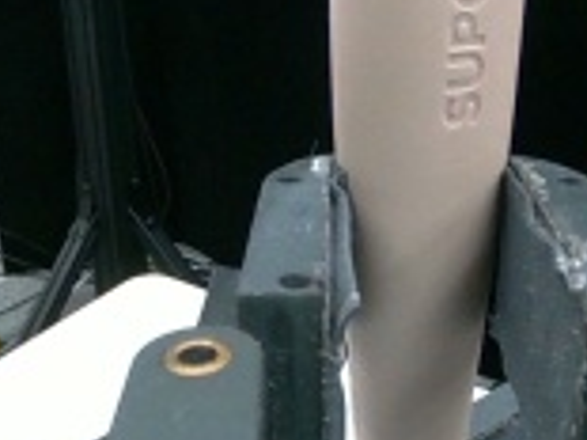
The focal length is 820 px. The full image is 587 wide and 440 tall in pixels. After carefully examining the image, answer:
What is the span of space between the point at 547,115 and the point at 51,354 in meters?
0.778

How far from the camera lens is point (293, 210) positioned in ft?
0.303

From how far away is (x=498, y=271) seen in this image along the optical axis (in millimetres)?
109

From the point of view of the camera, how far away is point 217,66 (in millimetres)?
1426

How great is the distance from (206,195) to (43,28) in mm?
410

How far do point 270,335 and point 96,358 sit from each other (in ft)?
1.805

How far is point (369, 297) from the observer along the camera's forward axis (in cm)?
10.5

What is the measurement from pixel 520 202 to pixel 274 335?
3.5cm

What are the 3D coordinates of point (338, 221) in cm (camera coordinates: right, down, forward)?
(0.5, 0.0, 9.4)

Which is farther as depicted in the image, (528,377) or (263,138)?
(263,138)

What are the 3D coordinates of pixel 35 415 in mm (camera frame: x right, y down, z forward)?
(-163, 124, 548)

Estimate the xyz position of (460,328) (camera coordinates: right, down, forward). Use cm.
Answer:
(2.2, 1.4, 10.6)

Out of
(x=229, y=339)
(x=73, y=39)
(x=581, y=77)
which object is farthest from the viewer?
(x=73, y=39)

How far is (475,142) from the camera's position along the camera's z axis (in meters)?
0.094

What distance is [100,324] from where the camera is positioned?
0.644 m

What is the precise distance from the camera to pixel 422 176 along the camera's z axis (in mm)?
94

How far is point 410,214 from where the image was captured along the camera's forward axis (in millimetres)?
96

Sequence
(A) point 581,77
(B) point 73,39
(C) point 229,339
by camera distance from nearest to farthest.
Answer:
(C) point 229,339
(A) point 581,77
(B) point 73,39

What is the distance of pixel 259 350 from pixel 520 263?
37 mm

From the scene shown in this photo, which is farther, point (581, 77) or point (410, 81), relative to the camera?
point (581, 77)

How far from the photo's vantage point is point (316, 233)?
8.7 centimetres
